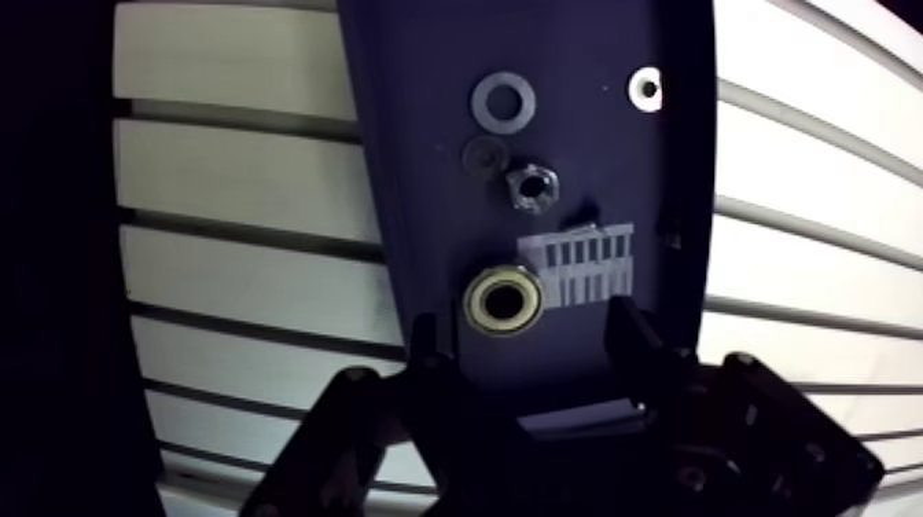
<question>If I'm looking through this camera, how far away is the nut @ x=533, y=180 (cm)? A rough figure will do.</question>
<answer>20 cm</answer>
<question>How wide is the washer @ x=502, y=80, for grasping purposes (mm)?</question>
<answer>23 mm</answer>
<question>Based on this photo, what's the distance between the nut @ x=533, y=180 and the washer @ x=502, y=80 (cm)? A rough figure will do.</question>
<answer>4 cm</answer>
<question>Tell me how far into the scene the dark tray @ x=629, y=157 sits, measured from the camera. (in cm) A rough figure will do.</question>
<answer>20 cm</answer>
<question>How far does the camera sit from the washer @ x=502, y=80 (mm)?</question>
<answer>180 mm</answer>
